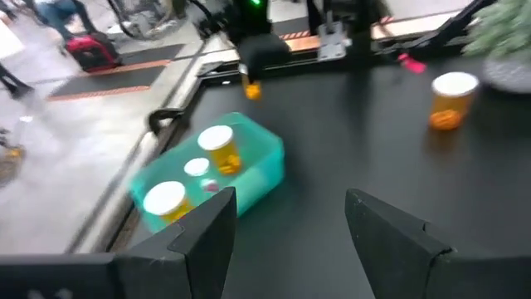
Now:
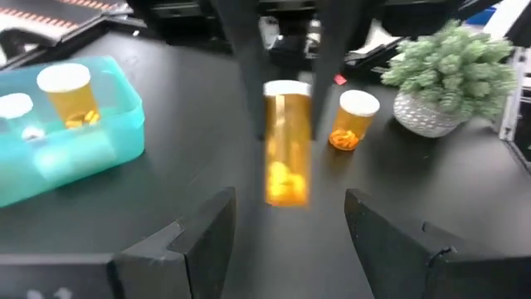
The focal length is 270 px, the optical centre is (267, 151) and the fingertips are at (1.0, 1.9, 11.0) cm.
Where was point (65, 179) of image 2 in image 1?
[241, 210]
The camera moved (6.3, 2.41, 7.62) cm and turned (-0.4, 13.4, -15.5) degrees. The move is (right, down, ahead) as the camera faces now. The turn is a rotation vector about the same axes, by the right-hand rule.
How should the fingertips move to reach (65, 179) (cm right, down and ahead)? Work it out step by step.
In image 1: (241, 210)
Lens distortion: small
Corrected for the turn = (241, 210) rotated by (0.4, -13.4, 15.5) degrees = (160, 193)
Disparity in x = 160 - 65 = 95 px
Pixels from centre = 160 - 267 = -107 px
Depth = (focal length * move right - pixels from centre * move ahead) / disparity = (270 * 6.3 - (-107) * 7.62) / 95 = (1701 - (-815.34)) / 95 = 2516.34 / 95 = 26.5 cm
Right of the camera ≈ -20.2 cm
Down from the camera ≈ 2.8 cm
Offset = (right, down, depth) - fingertips = (-20.2, 2.8, 26.5) - (1.0, 1.9, 11.0) = (-21.2, 0.9, 15.5) cm
Would the fingertips close on that exact spot? no
